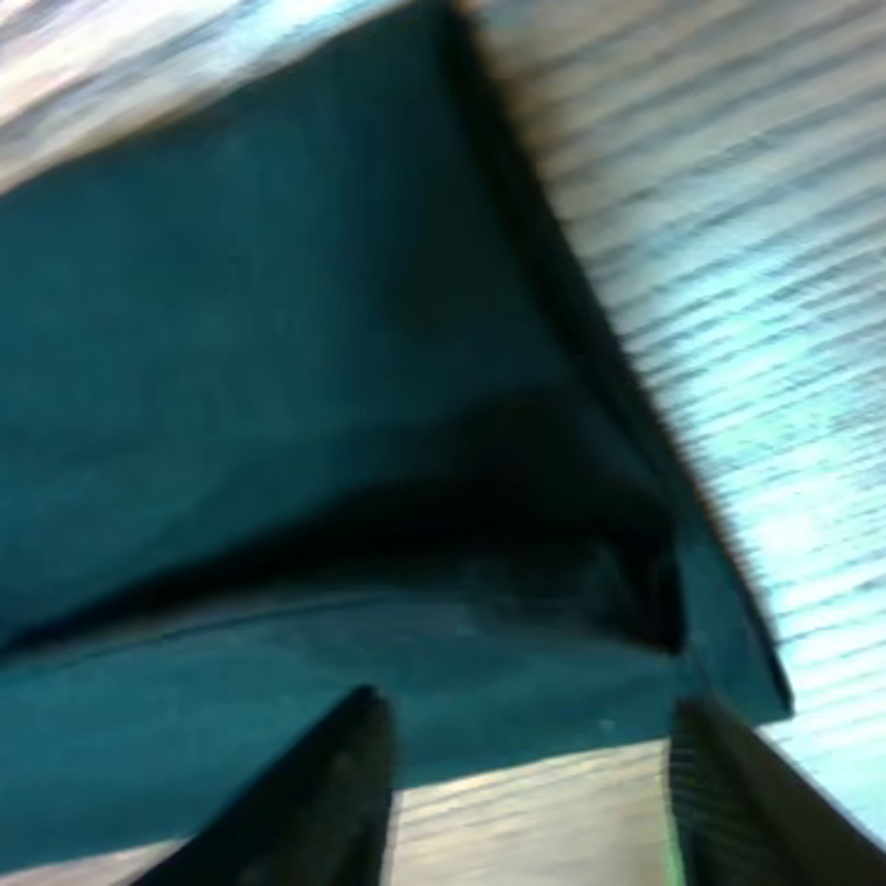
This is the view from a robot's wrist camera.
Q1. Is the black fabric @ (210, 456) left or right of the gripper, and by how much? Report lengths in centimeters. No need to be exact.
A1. Left by 6 cm

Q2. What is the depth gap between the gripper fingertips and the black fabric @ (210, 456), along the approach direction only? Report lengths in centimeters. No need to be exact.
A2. 7 cm

